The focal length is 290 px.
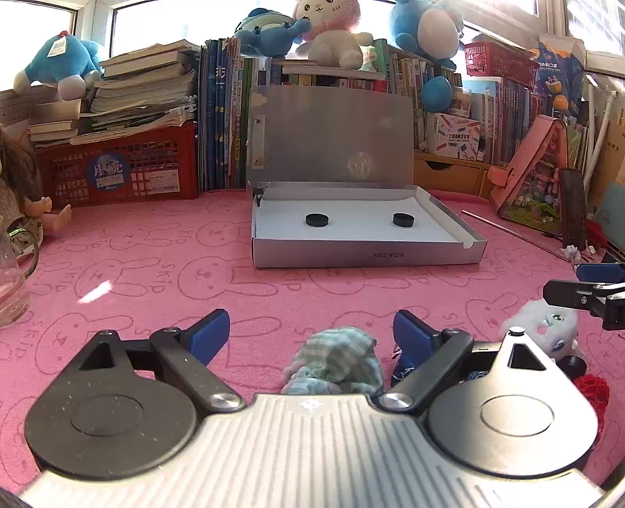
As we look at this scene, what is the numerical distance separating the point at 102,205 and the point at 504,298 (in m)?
0.684

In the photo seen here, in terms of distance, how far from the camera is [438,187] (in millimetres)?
598

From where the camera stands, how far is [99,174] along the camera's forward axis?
0.451 meters

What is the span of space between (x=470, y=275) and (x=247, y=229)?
0.999 ft

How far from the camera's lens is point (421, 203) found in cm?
51.2

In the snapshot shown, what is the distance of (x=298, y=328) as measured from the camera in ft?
0.782

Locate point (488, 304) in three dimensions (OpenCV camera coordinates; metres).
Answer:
(0.194, 0.065, 0.276)

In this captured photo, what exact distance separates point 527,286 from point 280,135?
0.467 metres

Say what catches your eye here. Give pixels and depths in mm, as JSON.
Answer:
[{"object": "shallow silver box", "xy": [367, 256], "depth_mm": 320}, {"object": "pink rabbit-print table", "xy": [156, 273], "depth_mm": 290}, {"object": "red basket", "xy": [116, 172], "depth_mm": 459}]

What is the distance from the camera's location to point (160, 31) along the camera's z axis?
0.535 m

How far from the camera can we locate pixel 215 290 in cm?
27.5

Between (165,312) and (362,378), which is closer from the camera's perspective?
(362,378)

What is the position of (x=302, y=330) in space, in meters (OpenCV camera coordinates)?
(-0.009, 0.070, 0.237)

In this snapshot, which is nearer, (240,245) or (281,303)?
(281,303)

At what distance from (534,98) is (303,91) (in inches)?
25.31

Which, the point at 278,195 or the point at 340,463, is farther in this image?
the point at 278,195

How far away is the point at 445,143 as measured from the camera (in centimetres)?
56.7

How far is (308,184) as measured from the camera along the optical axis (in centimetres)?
50.2
